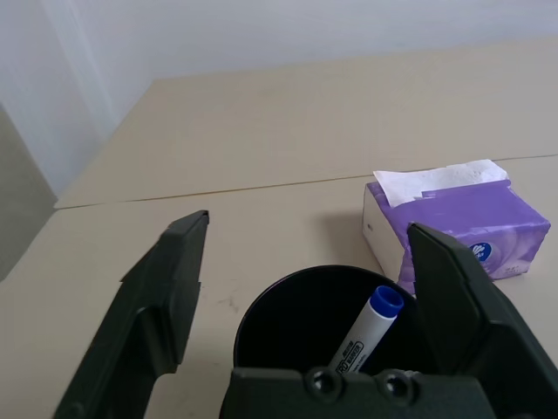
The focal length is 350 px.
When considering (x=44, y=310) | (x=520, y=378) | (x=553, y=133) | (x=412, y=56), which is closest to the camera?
(x=520, y=378)

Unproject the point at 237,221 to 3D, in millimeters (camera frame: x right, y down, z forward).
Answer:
(-47, 11, 392)

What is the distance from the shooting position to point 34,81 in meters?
0.968

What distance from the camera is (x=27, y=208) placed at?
3.408 feet

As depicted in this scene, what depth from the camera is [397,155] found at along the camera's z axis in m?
0.473

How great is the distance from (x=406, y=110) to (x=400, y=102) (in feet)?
0.121

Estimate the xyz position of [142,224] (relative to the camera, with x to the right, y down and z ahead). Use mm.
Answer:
(-161, 15, 403)

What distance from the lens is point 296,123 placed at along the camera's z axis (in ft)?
1.920

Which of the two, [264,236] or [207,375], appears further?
[264,236]

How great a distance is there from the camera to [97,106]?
101.0 cm

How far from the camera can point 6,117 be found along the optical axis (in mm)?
972

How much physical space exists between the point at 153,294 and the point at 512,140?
1.787 ft

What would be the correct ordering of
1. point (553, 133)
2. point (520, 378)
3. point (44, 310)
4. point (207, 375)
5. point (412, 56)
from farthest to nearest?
point (412, 56), point (553, 133), point (44, 310), point (207, 375), point (520, 378)

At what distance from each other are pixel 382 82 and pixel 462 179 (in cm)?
47.6

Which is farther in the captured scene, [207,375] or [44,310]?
[44,310]

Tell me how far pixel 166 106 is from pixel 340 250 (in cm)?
55.1

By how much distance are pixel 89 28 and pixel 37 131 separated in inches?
14.28

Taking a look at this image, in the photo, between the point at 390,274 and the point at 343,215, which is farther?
the point at 343,215

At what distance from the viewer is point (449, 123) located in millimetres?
533

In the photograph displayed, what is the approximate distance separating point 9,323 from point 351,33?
0.927 metres

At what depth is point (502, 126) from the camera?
1.676 feet

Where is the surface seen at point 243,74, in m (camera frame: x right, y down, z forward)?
(-0.087, -0.342, 0.849)

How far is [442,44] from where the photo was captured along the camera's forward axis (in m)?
0.904
